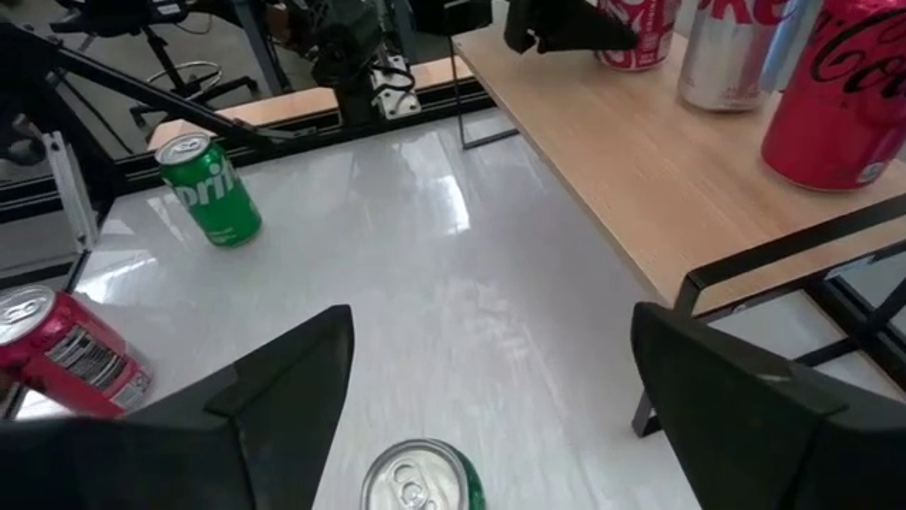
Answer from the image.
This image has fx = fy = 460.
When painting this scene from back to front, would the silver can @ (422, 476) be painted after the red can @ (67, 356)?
Yes.
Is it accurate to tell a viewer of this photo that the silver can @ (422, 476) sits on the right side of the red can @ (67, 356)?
Yes.
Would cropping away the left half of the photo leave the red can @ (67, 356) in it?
No.
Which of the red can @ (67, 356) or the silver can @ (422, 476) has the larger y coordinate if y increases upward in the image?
The red can.
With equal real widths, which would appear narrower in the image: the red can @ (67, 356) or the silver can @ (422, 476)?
The red can.
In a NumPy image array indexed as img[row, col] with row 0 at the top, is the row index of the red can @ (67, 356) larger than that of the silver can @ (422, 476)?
No.
